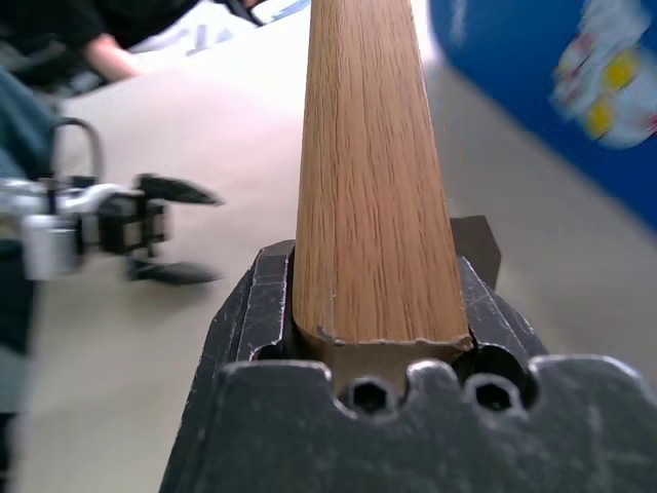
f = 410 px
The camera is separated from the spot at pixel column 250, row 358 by 61 mm.
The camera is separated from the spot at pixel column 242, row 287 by 76 mm.
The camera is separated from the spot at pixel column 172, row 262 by 357 mm.
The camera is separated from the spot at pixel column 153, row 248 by 336 mm.
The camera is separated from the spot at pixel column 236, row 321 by 66 mm.
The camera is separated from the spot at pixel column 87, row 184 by 328 mm.
